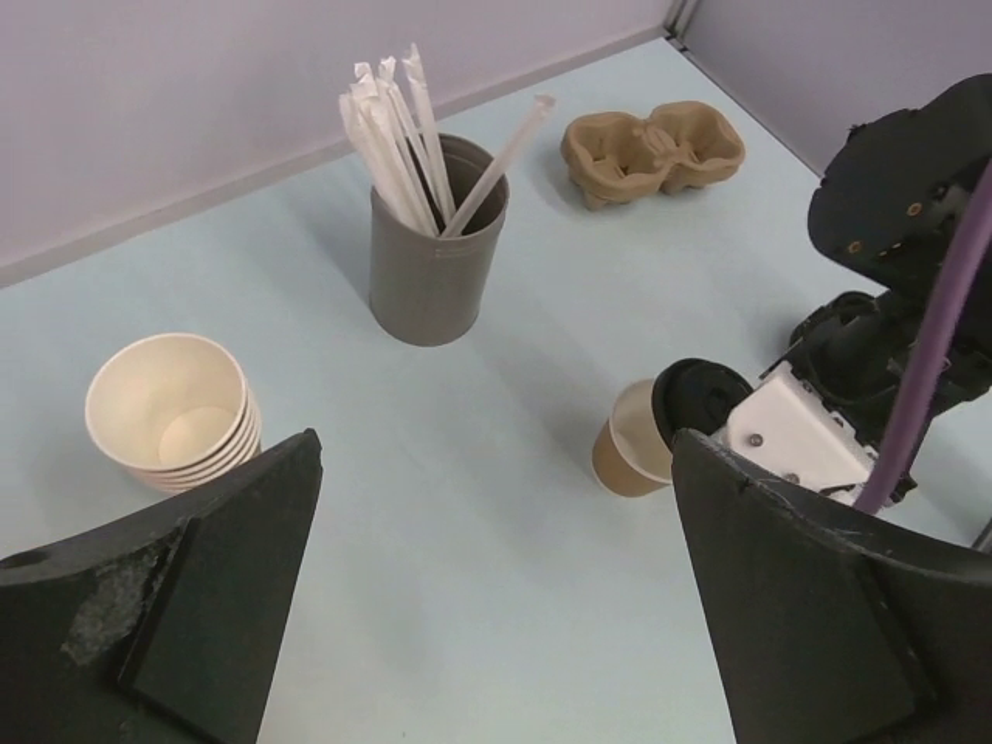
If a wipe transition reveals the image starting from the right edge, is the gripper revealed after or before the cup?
after
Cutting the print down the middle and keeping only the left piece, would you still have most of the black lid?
no
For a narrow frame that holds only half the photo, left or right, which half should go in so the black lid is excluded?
left
